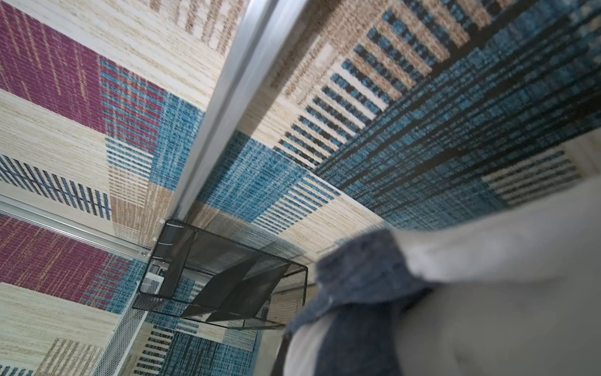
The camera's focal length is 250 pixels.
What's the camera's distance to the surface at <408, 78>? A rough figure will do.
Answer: around 22 centimeters
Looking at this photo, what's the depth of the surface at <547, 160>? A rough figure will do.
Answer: around 25 centimeters
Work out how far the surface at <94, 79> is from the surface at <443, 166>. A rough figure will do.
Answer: around 39 centimeters
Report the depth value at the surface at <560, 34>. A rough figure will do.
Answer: around 17 centimeters
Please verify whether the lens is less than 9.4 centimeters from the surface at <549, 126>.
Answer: no
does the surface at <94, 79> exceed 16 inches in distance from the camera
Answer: no
